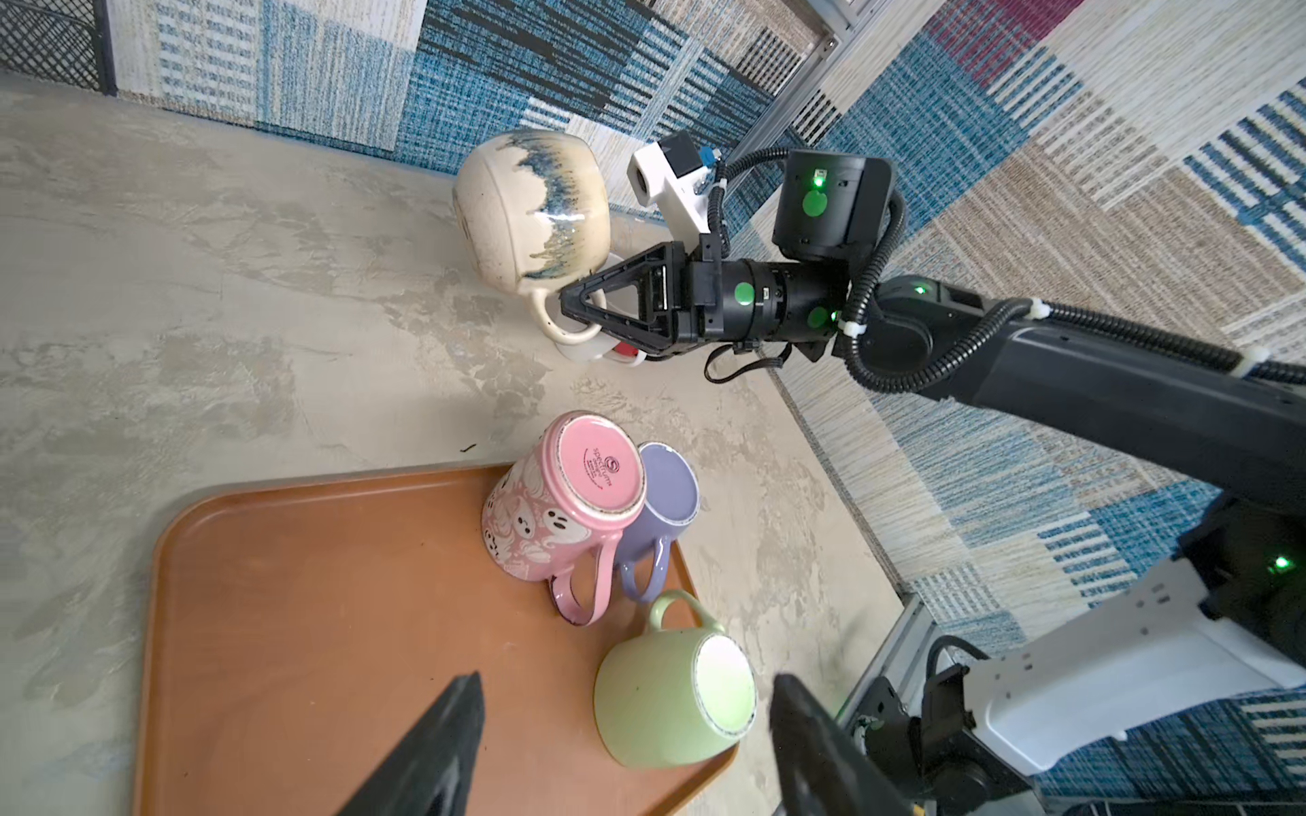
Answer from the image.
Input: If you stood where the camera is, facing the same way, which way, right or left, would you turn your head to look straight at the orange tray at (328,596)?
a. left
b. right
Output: a
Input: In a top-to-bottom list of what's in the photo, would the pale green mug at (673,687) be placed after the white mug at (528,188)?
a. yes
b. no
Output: a
